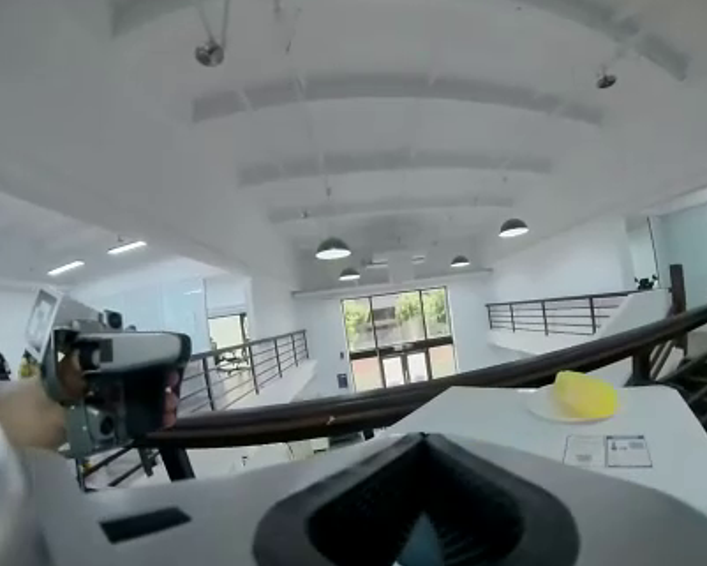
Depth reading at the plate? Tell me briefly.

It's roughly 0.30 m from the lens.

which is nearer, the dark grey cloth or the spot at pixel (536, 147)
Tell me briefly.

No dark grey cloth in view, so I can't say.

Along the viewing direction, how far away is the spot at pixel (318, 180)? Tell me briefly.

It's about 4.41 m away.

